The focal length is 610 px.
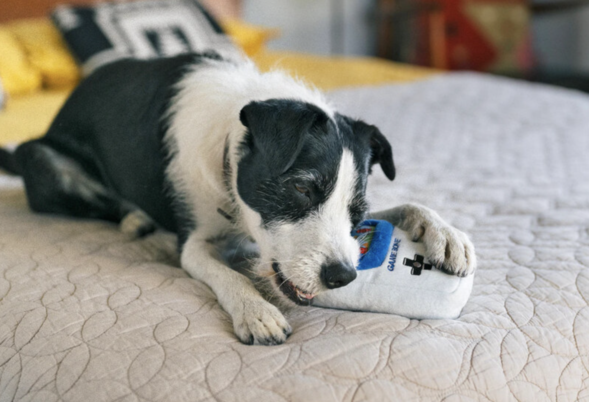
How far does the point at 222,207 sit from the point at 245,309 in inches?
15.3

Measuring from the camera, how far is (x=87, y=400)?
867 mm

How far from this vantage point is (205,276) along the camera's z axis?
1.24 metres

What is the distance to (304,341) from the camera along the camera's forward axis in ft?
3.25

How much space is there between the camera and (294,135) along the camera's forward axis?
113cm

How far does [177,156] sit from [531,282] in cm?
83

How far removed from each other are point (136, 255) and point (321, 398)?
0.67m

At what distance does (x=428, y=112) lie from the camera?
270 cm

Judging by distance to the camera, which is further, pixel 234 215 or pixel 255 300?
pixel 234 215

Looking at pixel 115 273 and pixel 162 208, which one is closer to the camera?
pixel 115 273

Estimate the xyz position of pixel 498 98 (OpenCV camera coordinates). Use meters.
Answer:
(0.96, -0.48, 2.89)

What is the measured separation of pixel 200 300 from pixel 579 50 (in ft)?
16.0

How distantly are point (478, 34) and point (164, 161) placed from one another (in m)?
3.88

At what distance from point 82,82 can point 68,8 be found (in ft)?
4.16

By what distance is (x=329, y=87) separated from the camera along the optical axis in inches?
121

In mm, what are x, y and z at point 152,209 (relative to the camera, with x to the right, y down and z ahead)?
(-364, 22, 1568)

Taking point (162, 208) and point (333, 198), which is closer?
point (333, 198)

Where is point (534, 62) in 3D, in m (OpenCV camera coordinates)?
(1.95, -1.13, 4.97)

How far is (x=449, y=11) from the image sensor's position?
4672mm

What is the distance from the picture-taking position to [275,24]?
15.4ft

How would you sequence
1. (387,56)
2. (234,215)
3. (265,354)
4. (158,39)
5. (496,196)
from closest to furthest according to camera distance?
(265,354), (234,215), (496,196), (158,39), (387,56)

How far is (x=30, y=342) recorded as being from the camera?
3.29 ft

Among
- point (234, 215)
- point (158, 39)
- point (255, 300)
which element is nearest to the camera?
point (255, 300)
